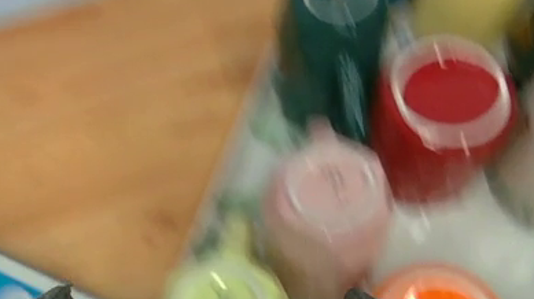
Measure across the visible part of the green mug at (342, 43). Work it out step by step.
Real size ≈ 6.8 cm
Edges: (278, 32), (381, 50)
Size in pixels = √((381 - 278)² + (50 - 32)²) = 105 px
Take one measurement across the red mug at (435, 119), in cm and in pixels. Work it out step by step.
Real size ≈ 8.6 cm
Edges: (387, 71), (483, 167)
Size in pixels = √((483 - 387)² + (167 - 71)²) = 136 px
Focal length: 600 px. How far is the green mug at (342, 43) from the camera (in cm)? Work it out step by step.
Distance = focal length × real size / size in pixels = 600 × 6.8 / 105 = 38.9 cm
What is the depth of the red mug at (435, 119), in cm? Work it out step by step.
Distance = focal length × real size / size in pixels = 600 × 8.6 / 136 = 37.9 cm
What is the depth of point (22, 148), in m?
0.485
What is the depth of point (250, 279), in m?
0.309
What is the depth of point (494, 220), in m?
0.422
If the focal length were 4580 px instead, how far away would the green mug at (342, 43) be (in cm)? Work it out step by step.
Distance = focal length × real size / size in pixels = 4580 × 6.8 / 105 = 296.6 cm
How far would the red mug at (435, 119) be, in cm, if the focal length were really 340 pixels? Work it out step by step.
Distance = focal length × real size / size in pixels = 340 × 8.6 / 136 = 21.5 cm
